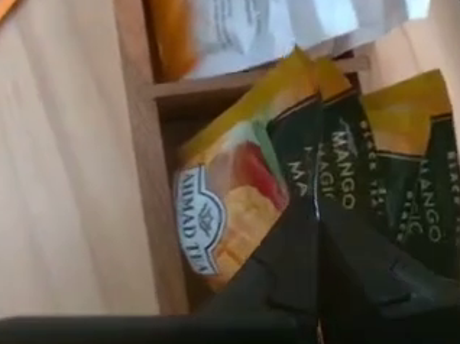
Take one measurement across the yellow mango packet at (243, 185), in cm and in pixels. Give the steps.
Real span: about 5.2 cm
Edge pixels: (181, 240), (319, 119)
Span in pixels = sqrt((319 - 181)^2 + (240 - 119)^2) = 184 px
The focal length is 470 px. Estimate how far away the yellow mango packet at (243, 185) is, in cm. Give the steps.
Depth = focal length * real span / span in pixels = 470 * 5.2 / 184 = 13.3 cm
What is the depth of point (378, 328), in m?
0.061
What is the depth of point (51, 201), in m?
0.169
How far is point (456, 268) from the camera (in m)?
0.114
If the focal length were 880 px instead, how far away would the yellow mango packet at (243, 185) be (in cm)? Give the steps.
Depth = focal length * real span / span in pixels = 880 * 5.2 / 184 = 24.9 cm
